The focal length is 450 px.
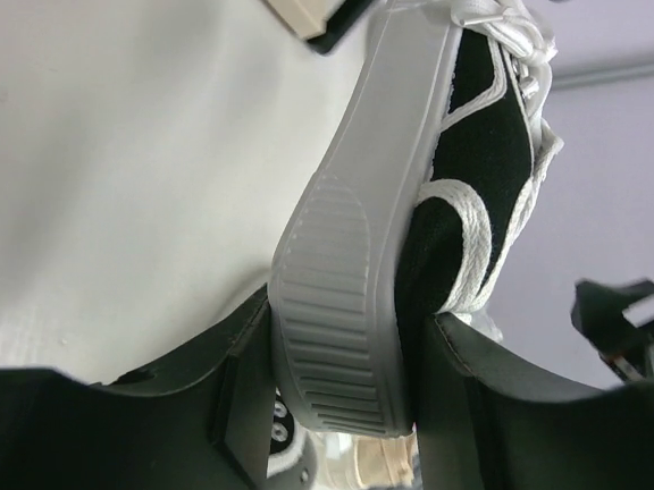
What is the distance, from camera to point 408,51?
0.140 m

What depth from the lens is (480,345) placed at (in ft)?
0.297

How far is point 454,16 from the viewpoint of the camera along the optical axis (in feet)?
0.476

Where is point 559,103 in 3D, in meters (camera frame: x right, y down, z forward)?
(0.457, -0.278, 0.847)

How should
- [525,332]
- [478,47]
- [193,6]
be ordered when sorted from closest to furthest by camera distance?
1. [478,47]
2. [193,6]
3. [525,332]

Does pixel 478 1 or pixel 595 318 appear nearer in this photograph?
pixel 478 1

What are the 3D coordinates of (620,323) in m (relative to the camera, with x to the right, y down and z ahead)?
(0.320, 0.086, 0.470)

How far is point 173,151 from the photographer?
0.285 metres

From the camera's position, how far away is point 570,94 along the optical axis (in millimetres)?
839

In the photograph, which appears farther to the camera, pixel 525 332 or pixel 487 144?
pixel 525 332

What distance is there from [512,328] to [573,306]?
0.347 m

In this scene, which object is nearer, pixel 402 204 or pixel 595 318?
pixel 402 204

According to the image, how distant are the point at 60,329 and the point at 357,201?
0.602 feet

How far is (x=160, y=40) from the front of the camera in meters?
0.278

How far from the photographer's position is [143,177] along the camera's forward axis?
26.6cm

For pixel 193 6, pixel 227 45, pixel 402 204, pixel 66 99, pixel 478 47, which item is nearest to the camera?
pixel 402 204

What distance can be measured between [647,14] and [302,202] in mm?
867

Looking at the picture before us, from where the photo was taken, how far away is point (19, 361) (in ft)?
0.677

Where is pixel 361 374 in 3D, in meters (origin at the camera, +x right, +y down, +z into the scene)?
(0.009, 0.032, 0.109)

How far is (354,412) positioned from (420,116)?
3.28 inches

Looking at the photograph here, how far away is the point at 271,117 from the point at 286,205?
77 millimetres

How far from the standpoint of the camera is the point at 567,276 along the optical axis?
0.789m

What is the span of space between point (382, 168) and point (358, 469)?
36.0 centimetres
